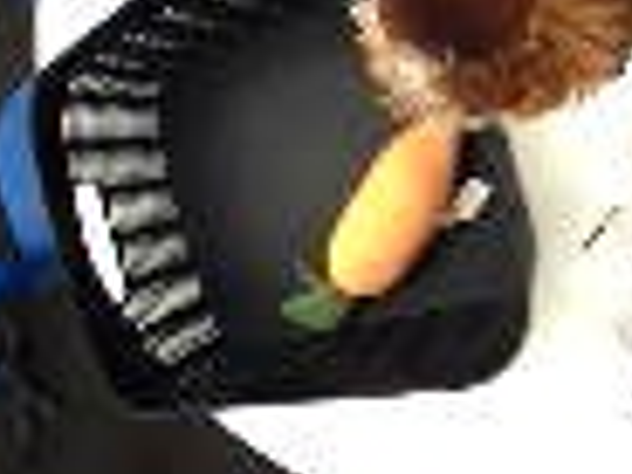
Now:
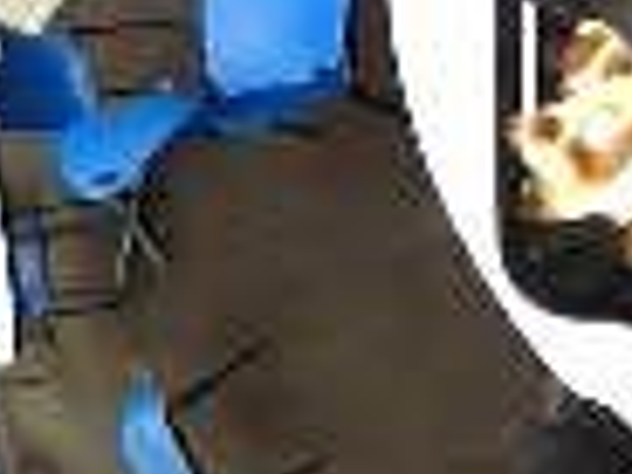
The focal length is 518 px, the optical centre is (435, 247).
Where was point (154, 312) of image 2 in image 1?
[60, 465]
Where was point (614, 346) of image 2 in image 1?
[272, 410]
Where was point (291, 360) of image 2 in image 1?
[191, 471]
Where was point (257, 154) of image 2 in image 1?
hidden
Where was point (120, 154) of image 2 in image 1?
out of view
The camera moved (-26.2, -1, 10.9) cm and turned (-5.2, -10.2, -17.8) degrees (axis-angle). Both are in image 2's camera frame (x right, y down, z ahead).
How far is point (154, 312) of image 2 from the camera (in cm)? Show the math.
Same point in image 1: (60, 465)
Lens distortion: too large to triangulate
Depth ≈ 244.2 cm
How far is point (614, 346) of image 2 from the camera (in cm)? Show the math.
Same point in image 1: (272, 410)
Lens distortion: too large to triangulate
Depth ≈ 42.4 cm
